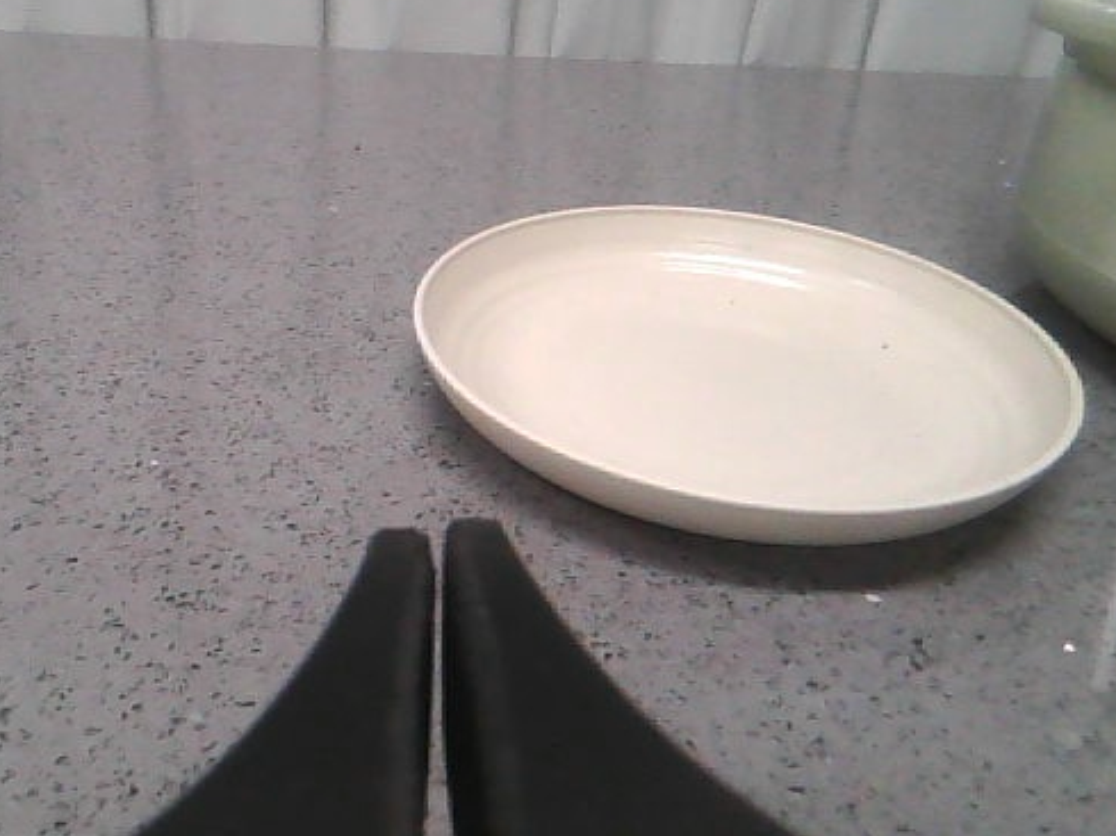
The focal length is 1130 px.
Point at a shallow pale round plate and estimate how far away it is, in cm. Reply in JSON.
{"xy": [720, 374], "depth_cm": 36.6}
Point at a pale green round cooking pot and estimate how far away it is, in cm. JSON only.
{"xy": [1105, 183], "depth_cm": 36.9}
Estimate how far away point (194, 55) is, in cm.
75.0
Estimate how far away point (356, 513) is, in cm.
30.4
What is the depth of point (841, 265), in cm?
41.4
